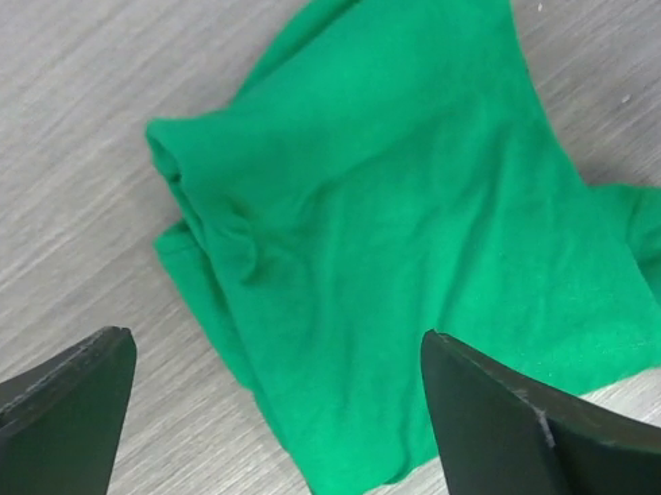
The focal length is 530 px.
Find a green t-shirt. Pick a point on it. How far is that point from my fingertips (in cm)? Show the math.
Where the fingertips would meet: at (276, 340), depth: about 14.9 cm
Green t-shirt: at (385, 192), depth: about 23.8 cm
Forward = object depth - fingertip depth = 23.8 - 14.9 = 8.9 cm
Right of the fingertips: about 4.7 cm
Down from the fingertips: about -5.6 cm
Distance = sqrt(forward^2 + right^2 + down^2) = sqrt(8.9^2 + 4.7^2 + (-5.6)^2) = 11.5 cm
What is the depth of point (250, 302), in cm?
23.5
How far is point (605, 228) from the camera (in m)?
0.232
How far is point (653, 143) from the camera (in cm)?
27.0
